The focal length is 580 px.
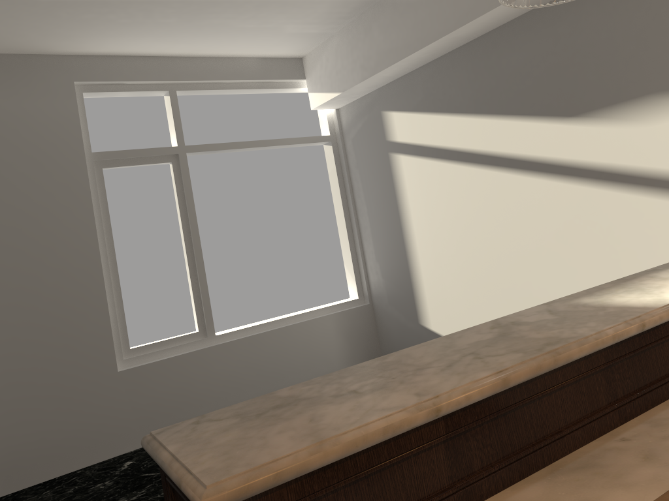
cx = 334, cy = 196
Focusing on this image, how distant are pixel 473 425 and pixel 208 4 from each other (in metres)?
3.58

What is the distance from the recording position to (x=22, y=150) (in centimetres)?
412

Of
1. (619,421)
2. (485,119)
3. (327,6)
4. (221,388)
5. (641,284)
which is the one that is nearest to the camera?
(619,421)

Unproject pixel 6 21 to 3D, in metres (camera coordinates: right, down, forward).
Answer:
(-2.07, -1.10, 3.64)

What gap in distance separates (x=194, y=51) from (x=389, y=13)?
5.43 feet

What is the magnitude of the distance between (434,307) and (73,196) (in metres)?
2.93

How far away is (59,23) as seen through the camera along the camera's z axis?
380 cm

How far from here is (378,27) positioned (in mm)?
4416

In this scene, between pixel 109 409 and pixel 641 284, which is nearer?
pixel 641 284

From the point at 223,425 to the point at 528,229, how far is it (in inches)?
128

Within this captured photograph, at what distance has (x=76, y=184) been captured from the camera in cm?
428

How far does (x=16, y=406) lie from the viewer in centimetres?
388

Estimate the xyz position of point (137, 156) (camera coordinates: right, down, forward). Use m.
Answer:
(-1.58, -0.32, 4.62)

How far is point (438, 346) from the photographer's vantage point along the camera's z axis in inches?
47.0

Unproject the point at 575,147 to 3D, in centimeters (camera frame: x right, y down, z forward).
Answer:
(144, -29, 343)

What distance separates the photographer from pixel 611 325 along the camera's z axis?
1121 mm

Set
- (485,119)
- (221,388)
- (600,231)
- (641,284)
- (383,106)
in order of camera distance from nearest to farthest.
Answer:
(641,284)
(600,231)
(485,119)
(221,388)
(383,106)

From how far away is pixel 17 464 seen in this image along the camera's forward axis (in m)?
3.85

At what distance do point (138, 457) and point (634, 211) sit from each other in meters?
3.61

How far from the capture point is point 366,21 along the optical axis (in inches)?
179

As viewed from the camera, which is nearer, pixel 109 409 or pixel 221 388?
pixel 109 409

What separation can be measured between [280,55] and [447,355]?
452 cm

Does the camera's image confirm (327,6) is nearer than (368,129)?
Yes
